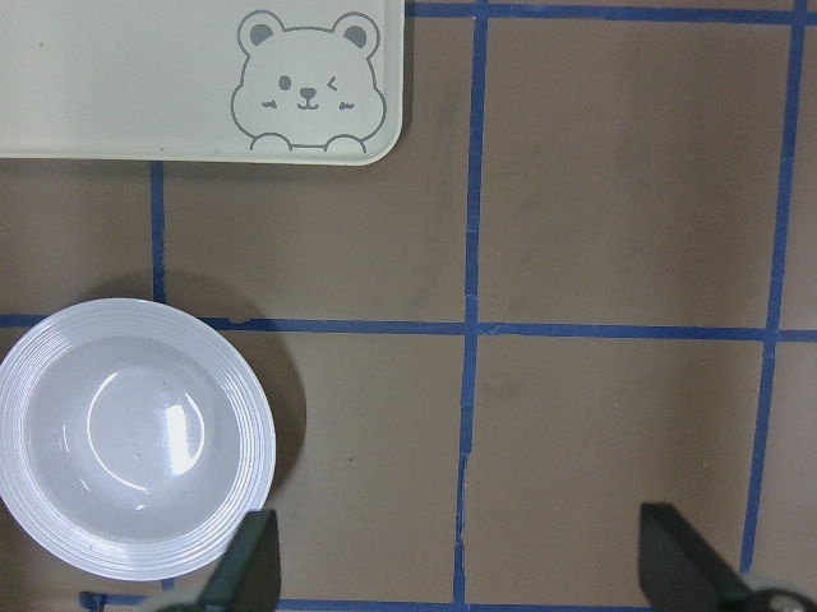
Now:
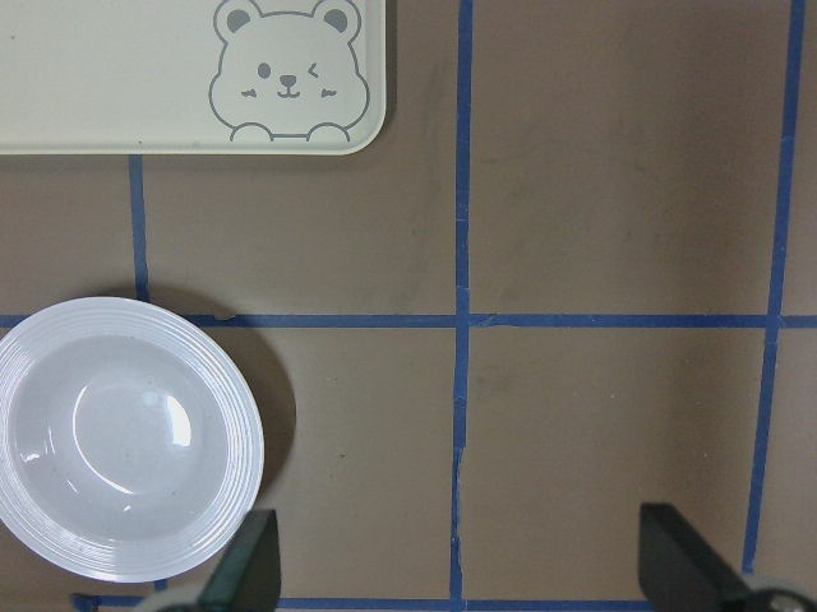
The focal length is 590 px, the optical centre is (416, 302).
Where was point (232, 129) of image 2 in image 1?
[253, 138]
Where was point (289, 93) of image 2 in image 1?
[308, 105]
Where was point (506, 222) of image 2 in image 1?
[515, 234]
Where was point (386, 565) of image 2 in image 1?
[391, 567]
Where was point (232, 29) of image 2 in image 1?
[255, 43]
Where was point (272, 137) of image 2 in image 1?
[291, 147]
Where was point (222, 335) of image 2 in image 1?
[237, 338]
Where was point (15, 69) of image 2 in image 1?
[43, 75]
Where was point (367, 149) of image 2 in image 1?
[382, 161]
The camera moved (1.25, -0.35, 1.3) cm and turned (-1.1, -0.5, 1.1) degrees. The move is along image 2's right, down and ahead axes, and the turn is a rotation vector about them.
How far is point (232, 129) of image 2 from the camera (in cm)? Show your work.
Same point in image 1: (253, 138)
Lens distortion: small
With the camera's turn undone = (253, 138) rotated by (1.1, 0.5, -1.1) degrees = (254, 129)
Parallax in x = 254 - 232 = 22 px
Pixels from centre = 254 - 416 = -162 px
Depth = (focal length × move right - pixels from centre × move ahead) / parallax = (590 × 1.25 - (-162) × 1.3) / 22 = (737.5 - (-210.6)) / 22 = 948.1 / 22 = 43.1 cm
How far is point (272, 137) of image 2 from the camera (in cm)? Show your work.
Same point in image 1: (291, 147)
Lens distortion: small
With the camera's turn undone = (291, 147) rotated by (1.1, 0.5, -1.1) degrees = (293, 138)
Parallax in x = 293 - 272 = 21 px
Pixels from centre = 293 - 416 = -123 px
Depth = (focal length × move right - pixels from centre × move ahead) / parallax = (590 × 1.25 - (-123) × 1.3) / 21 = (737.5 - (-159.9)) / 21 = 897.4 / 21 = 42.7 cm
